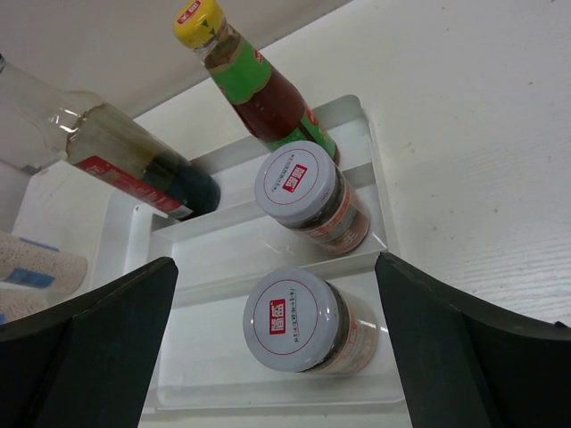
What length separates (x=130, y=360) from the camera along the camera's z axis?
10.6cm

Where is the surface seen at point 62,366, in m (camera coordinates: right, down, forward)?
(-0.048, 0.032, 0.075)

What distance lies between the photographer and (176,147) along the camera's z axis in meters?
0.511

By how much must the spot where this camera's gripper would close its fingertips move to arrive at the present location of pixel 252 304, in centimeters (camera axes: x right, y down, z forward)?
(-1.7, 3.7, 7.5)

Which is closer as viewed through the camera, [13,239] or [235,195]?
[235,195]

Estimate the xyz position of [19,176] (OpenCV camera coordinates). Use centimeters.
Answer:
(-59.6, -8.9, 77.1)

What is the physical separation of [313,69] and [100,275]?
1.195 ft

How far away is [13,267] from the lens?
43.1 centimetres

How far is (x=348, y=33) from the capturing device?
423 mm

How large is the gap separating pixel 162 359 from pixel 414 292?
33.9cm

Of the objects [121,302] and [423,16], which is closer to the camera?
[121,302]

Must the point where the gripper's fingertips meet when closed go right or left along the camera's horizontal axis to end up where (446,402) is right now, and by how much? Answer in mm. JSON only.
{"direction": "right", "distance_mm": 44}

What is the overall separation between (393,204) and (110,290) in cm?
25.5

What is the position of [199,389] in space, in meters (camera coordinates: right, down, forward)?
(-0.084, 0.164, 0.333)

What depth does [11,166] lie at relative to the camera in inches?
30.21

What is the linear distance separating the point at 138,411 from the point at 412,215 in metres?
0.248

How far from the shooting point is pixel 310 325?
201mm

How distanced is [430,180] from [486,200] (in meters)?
0.047

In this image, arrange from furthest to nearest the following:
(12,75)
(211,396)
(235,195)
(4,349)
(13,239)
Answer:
(13,239) > (235,195) > (211,396) > (12,75) > (4,349)

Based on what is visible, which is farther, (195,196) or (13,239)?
(13,239)

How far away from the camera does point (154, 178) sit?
1.123 feet

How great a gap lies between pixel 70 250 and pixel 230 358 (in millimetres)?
372

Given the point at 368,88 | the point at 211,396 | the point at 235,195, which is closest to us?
the point at 211,396

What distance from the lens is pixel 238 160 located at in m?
0.417

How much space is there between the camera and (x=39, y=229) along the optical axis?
632 millimetres

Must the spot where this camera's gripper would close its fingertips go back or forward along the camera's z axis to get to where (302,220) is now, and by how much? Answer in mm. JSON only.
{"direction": "forward", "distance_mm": 97}

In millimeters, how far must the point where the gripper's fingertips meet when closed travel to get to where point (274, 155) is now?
134
